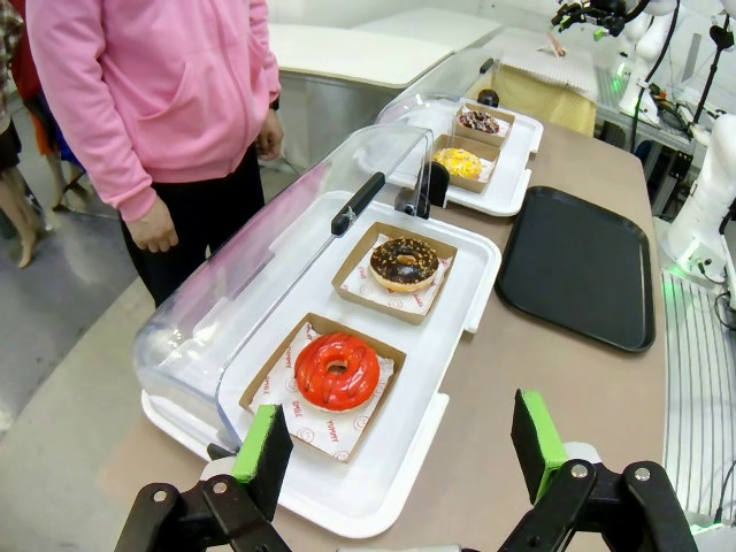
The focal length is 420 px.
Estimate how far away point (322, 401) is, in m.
0.421
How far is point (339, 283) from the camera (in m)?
0.558
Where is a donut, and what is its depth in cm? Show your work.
Position in the image: (336, 368)
Endpoints: (294, 372), (378, 372)
Size in pixels = 378 − 294 = 84 px
Actual size ≈ 9.1 cm
Distance = focal length × actual size ÷ size in pixels = 420 × 9.1 ÷ 84 = 45.5 cm
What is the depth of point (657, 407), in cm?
44.4
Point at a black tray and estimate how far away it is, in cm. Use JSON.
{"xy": [576, 270], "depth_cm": 61.6}
